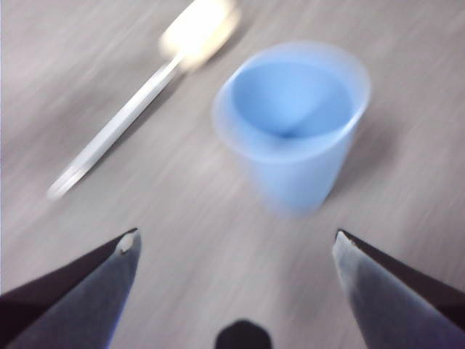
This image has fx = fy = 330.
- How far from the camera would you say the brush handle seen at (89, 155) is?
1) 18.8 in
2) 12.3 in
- 2) 12.3 in
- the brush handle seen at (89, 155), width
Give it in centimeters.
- 1.8 cm
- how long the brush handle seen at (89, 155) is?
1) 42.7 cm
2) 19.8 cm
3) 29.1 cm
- 2) 19.8 cm
